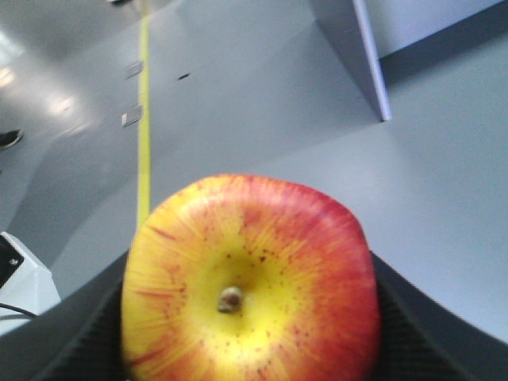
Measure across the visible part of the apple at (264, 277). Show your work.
Actual size ≈ 5.9 cm
Edges: (124, 277), (374, 277)
Size in the image = 374 - 124 = 250 px
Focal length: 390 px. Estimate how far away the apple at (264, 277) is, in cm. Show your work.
Distance from the camera = focal length · actual size / size in the image = 390 · 5.9 / 250 = 9.2 cm
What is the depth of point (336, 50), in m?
1.701
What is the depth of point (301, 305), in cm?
9.0
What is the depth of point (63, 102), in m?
2.558
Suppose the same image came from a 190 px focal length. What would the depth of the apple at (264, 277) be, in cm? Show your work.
Distance from the camera = focal length · actual size / size in the image = 190 · 5.9 / 250 = 4.5 cm
